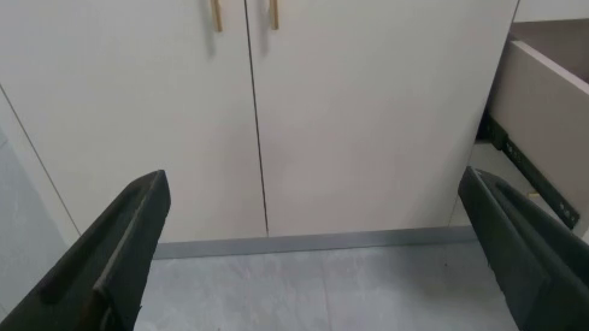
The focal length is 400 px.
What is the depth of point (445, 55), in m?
0.651
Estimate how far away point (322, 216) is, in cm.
89.6
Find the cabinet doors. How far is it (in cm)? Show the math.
Position in the image: (361, 99)
Opposite edges: (257, 107), (483, 107)
Span in the image = 483 - 257 = 226 px
True span ~ 41.5 cm
Distance from the camera = focal length * true span / span in the image = 400 * 41.5 / 226 = 73.5 cm
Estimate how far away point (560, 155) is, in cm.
57.7
